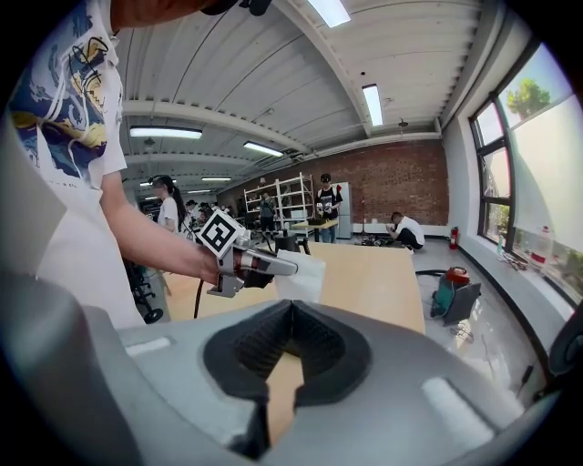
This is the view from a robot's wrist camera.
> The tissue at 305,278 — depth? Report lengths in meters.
0.27 m
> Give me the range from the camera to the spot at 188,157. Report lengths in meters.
3.01 m
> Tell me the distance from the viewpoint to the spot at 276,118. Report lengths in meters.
2.33 m
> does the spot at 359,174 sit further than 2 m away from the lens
Yep
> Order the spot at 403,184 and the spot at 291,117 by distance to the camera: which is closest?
The spot at 291,117
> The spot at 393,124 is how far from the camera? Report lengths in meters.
2.35 m
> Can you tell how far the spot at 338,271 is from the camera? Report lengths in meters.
0.61 m
